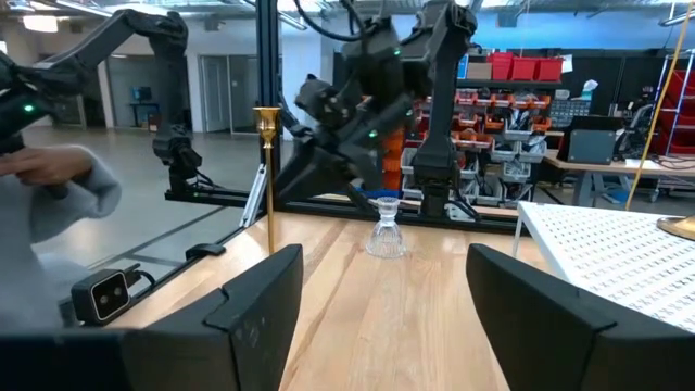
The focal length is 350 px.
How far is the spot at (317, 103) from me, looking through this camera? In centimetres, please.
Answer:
38.9 centimetres
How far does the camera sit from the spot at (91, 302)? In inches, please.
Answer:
14.9 inches
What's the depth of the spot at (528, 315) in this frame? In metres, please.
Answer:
0.074 metres
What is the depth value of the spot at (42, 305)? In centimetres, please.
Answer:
40.9 centimetres
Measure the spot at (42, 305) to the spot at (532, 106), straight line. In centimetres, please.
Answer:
233.5 centimetres
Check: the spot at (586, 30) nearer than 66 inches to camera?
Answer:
nope
